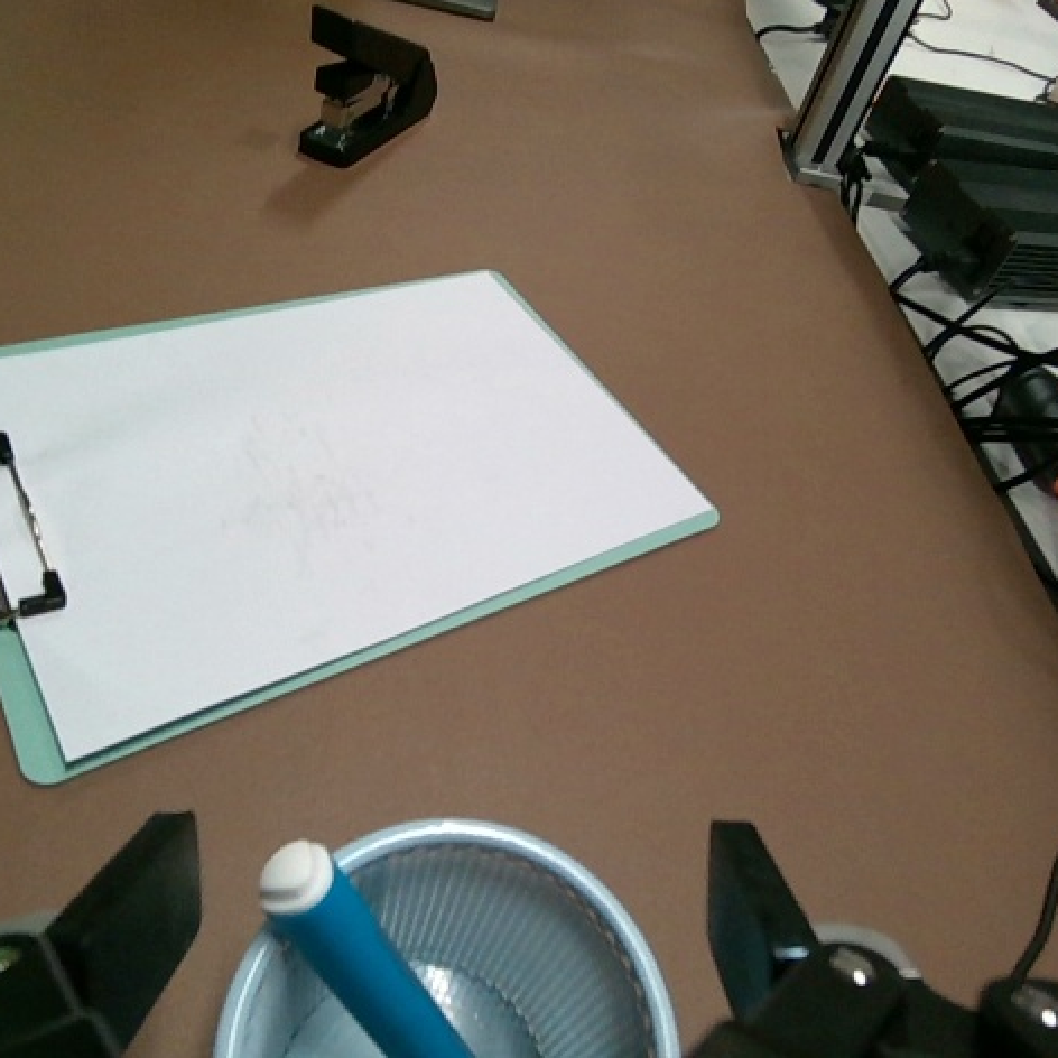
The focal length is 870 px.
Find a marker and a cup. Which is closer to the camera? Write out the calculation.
Marker: pixel (348, 944), depth ≈ 16.7 cm
Cup: pixel (568, 882), depth ≈ 19.1 cm
Comparison: 16.7 < 19.1
Answer: marker
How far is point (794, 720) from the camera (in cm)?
35.4
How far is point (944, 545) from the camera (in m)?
0.449
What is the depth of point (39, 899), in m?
0.252
